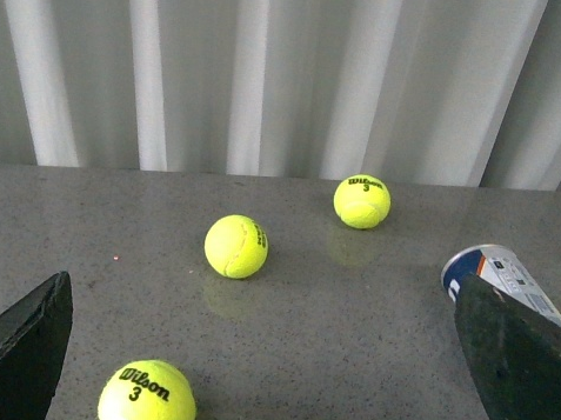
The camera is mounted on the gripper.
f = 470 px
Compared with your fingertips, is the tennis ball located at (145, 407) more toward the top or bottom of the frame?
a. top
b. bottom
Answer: b. bottom
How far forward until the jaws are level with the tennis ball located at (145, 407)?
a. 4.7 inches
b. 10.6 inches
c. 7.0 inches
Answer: a. 4.7 inches
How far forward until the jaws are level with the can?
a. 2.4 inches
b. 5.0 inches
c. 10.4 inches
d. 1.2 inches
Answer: c. 10.4 inches
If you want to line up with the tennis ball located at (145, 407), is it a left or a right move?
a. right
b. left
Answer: b. left
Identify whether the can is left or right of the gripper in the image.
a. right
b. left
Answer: a. right
